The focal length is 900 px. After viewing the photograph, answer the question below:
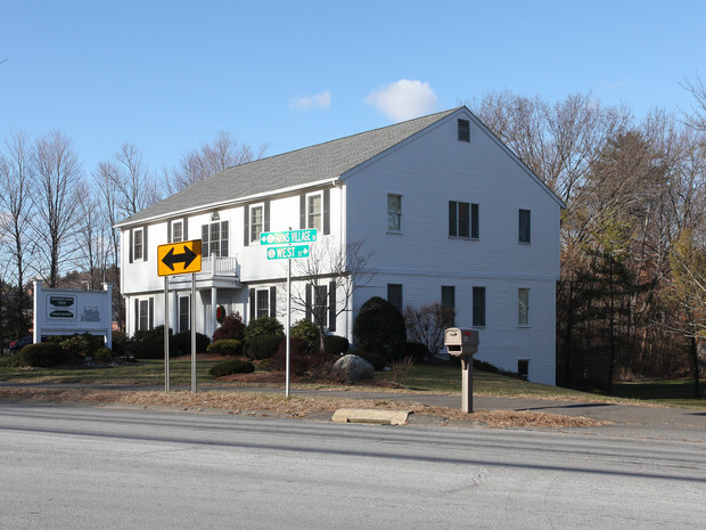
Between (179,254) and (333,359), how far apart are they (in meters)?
8.32

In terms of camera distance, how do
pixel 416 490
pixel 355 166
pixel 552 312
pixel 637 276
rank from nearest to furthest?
pixel 416 490, pixel 355 166, pixel 552 312, pixel 637 276

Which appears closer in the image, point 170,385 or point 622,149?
point 170,385

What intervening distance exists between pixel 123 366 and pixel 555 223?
1992 cm

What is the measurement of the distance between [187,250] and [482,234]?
70.3ft

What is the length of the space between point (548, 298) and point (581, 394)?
1449 centimetres

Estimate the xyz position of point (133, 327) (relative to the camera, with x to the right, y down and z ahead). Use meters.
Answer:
(-11.52, 3.29, 47.35)

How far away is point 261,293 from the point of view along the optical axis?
126ft

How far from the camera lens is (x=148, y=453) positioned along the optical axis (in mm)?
10782

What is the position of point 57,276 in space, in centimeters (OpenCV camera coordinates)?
(-2148, 83, 6529)

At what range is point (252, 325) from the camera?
35150 millimetres

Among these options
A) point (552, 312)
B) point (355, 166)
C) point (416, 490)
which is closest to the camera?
point (416, 490)

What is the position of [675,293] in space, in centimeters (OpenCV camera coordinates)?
(1752, 154, 4930)

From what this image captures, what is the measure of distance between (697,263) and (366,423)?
3436 cm

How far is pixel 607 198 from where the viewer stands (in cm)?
5565

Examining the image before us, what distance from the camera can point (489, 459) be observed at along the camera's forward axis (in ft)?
34.4

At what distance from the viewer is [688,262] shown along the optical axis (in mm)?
45715

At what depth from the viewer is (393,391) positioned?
2086 cm

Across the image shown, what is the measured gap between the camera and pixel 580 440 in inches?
518

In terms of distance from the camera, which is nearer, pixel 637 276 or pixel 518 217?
pixel 518 217

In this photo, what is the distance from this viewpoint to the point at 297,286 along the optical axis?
35510 mm

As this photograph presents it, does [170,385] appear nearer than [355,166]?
Yes

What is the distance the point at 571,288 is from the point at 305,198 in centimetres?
1579
